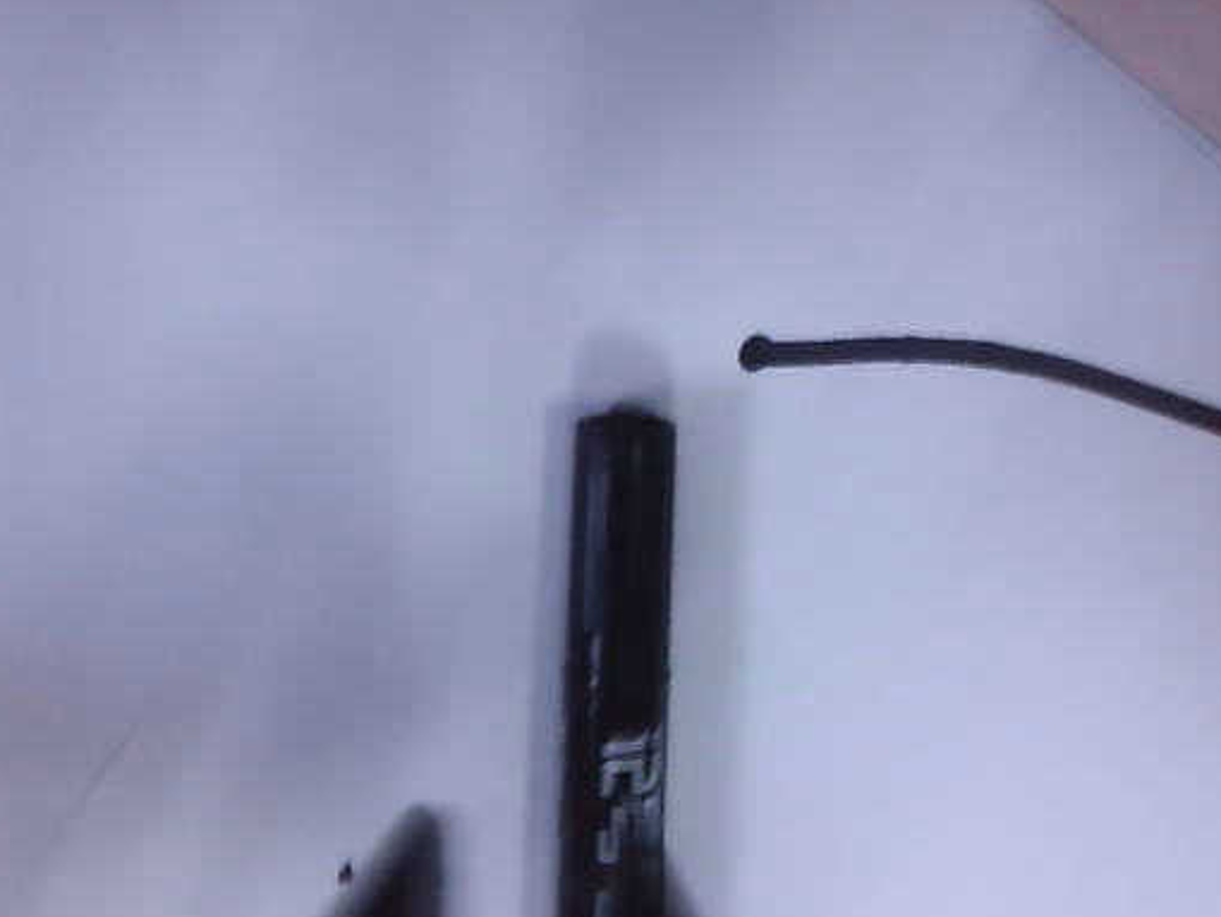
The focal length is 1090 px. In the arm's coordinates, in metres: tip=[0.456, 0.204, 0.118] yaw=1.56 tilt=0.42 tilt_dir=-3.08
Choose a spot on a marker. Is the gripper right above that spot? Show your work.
Marker: at (618, 685)
Spot straight below the gripper: (594, 598)
Gap right in the picture ~ 0.004 m
Gap up in the picture ~ -0.013 m
Picture right, in the arm's axes = (cos(yaw), sin(yaw)) = (cos(1.56), sin(1.56)) = (0.011, 1.000)
Picture up, in the arm's axes = (-sin(yaw), cos(yaw)) = (-1.000, 0.011)
Move = gap right * picture right + gap up * picture up = 0.004 * (0.011, 1.000) + (-0.013) * (-1.000, 0.011) = (0.013, 0.004) m
Goal = tip + move = (0.456, 0.204) + (0.013, 0.004) = (0.469, 0.208) m
Distance to move = sqrt(0.013**2 + 0.004**2) = 0.014 m
Lined up (within 0.02 m)? 0.014 < 0.02, so yes
